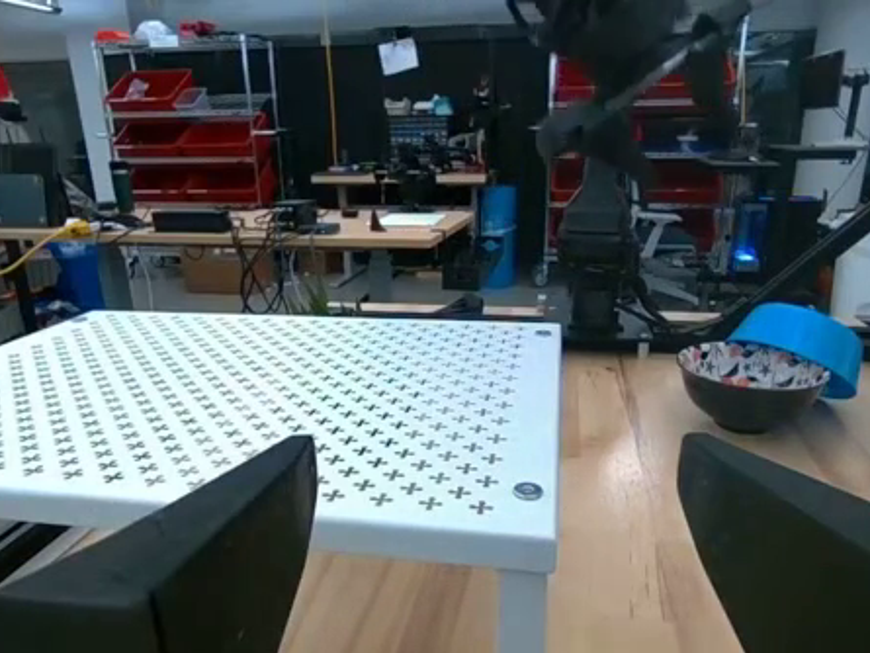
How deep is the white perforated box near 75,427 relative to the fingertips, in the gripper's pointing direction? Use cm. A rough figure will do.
13 centimetres
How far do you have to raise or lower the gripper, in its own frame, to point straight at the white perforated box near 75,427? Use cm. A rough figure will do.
Down 6 centimetres
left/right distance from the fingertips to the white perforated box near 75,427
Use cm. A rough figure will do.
Left 16 centimetres
